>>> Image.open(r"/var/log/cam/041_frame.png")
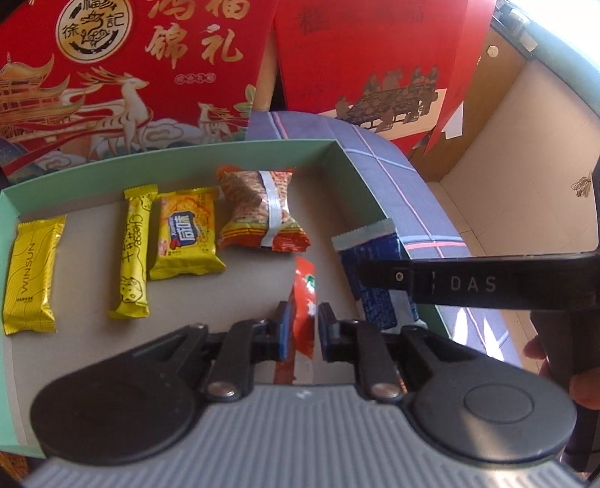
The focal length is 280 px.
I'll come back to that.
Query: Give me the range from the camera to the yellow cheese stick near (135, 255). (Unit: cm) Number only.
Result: 19.7
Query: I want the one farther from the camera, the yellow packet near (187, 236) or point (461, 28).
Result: point (461, 28)
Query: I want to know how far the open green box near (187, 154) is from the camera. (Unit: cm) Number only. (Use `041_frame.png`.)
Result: 24.0
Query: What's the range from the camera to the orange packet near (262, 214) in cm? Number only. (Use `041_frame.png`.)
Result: 22.6
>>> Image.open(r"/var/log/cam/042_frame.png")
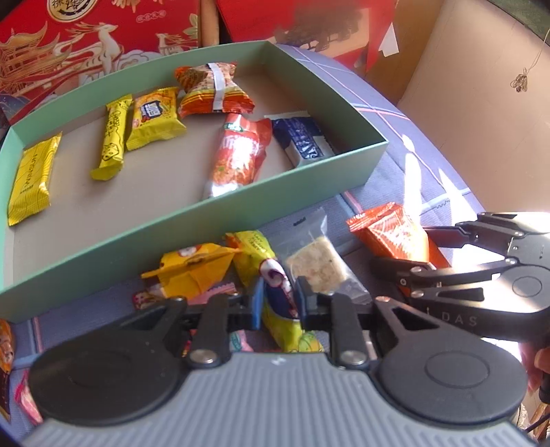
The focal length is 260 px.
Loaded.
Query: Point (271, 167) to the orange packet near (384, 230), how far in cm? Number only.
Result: 11.8
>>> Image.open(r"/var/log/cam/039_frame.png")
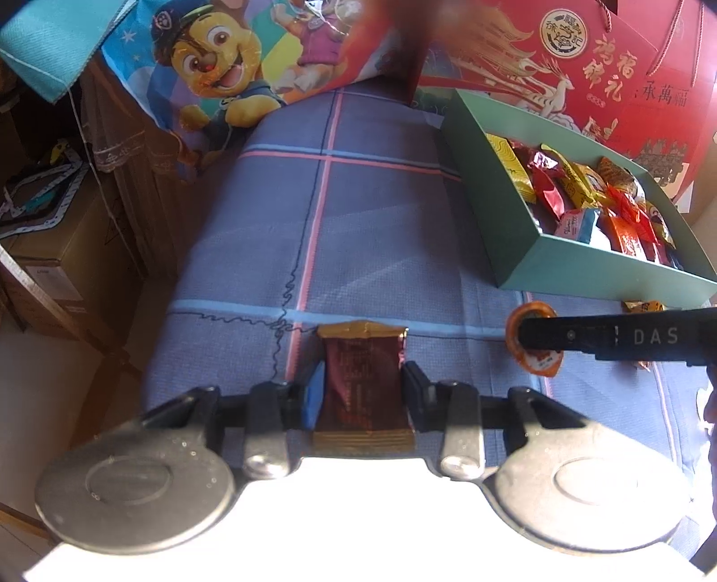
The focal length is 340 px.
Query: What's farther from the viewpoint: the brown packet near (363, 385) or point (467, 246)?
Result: point (467, 246)
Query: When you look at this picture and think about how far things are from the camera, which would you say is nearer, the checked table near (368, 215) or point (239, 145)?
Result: checked table near (368, 215)
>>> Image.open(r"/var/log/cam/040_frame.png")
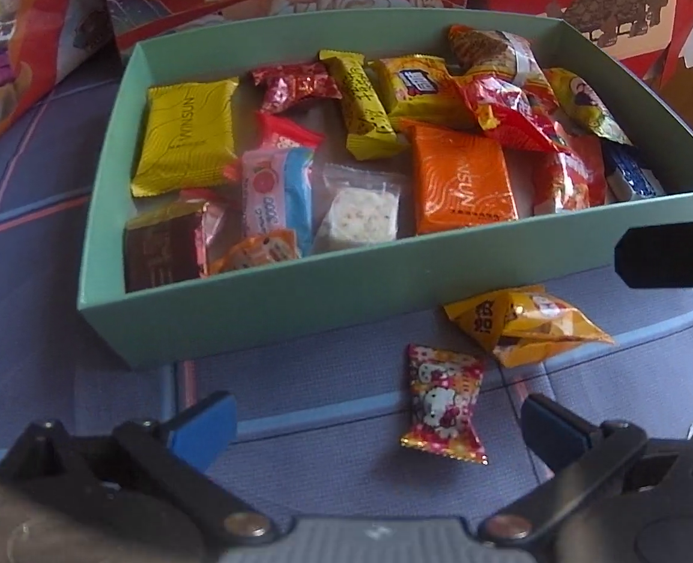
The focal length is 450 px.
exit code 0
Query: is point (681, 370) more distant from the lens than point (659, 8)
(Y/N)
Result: N.
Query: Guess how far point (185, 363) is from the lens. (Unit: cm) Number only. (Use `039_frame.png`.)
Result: 16.0
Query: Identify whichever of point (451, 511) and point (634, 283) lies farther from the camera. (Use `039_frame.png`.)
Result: point (634, 283)
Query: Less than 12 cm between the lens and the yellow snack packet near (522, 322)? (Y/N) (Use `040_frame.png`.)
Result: N.
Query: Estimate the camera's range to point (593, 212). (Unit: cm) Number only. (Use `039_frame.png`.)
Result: 25.7
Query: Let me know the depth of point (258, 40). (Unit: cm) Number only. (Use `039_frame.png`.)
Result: 27.1
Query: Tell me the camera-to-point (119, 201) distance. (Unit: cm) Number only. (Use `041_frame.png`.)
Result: 24.2
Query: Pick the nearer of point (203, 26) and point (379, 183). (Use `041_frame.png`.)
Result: point (203, 26)
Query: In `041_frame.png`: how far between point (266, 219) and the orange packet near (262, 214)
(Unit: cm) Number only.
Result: 0.6
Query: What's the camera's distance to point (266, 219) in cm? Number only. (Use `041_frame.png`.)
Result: 22.7
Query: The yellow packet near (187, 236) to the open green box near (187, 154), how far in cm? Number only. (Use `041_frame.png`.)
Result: 8.1
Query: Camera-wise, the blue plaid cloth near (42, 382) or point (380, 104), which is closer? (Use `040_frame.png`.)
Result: blue plaid cloth near (42, 382)
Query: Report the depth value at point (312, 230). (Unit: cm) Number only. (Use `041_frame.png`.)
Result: 28.7
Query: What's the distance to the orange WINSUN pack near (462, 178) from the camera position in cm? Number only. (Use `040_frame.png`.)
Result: 23.9
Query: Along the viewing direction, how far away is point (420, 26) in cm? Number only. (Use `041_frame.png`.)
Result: 32.5
